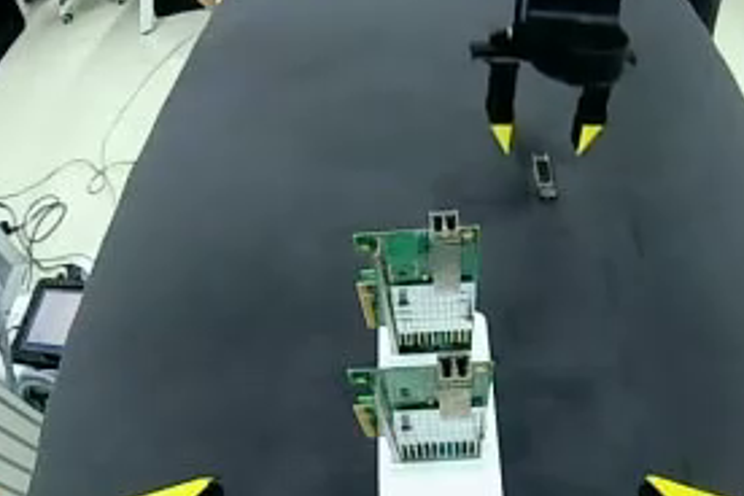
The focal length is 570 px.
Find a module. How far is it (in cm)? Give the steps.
Location: (419, 273)
Opposite edges: (357, 281), (475, 281)
Apparent size = 475 - 357 = 118 px
Actual size ≈ 6.7 cm
Distance from the camera = focal length * actual size / apparent size = 570 * 6.7 / 118 = 32.4 cm
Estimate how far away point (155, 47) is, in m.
1.989
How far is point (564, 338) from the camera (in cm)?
41.7
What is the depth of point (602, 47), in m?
0.371
